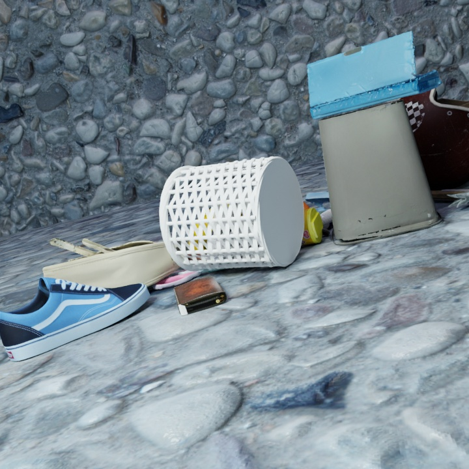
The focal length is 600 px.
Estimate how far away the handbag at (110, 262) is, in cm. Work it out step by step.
Endpoints: (44, 267), (176, 270)
Real span ≈ 24.6 cm
Span in the image = √((176 - 44)² + (270 - 267)²) = 132 px
Distance from the camera = focal length · real span / span in the image = 600 · 24.6 / 132 = 111.8 cm
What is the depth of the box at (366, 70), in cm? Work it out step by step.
Endpoints: (310, 112), (437, 73)
Real span ≈ 24.2 cm
Span in the image = √((437 - 310)² + (112 - 73)²) = 133 px
Distance from the camera = focal length · real span / span in the image = 600 · 24.2 / 133 = 109.2 cm
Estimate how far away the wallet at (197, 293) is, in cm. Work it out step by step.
Endpoints: (178, 307), (225, 292)
Real span ≈ 7.7 cm
Span in the image = √((225 - 178)² + (307 - 292)²) = 49 px
Distance from the camera = focal length · real span / span in the image = 600 · 7.7 / 49 = 94.3 cm
